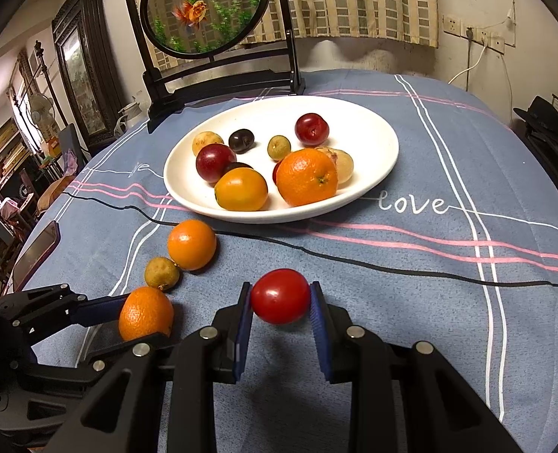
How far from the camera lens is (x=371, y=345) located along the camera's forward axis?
67mm

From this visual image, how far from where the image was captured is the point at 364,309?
128 millimetres

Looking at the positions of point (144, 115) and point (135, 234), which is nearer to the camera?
point (135, 234)

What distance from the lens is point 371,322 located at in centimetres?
12.2

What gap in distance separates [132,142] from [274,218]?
1.504ft

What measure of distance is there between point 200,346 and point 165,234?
16.6cm

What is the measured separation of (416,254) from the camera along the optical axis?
5.59 inches

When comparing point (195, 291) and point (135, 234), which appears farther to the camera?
point (135, 234)

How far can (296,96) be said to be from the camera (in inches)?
12.12

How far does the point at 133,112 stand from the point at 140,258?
0.987 m

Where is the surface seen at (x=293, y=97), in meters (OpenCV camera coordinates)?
(0.021, -0.193, 0.308)

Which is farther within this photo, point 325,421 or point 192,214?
point 192,214

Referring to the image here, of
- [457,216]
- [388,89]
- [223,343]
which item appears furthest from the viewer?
[388,89]

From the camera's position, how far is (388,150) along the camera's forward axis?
0.199 metres

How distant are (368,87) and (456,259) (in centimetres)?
38.4

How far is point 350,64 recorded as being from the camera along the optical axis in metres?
0.810

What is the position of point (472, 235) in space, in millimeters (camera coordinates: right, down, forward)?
(155, 6, 137)

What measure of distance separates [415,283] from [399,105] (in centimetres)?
30.5

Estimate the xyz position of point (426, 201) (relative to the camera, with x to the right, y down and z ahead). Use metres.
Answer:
(0.129, -0.023, 0.172)

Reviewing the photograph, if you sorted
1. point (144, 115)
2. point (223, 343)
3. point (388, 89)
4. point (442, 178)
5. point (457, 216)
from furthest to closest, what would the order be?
point (144, 115)
point (388, 89)
point (442, 178)
point (457, 216)
point (223, 343)

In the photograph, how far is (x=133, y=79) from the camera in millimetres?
1078

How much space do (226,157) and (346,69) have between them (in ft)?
1.612

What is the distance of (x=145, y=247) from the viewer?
194mm
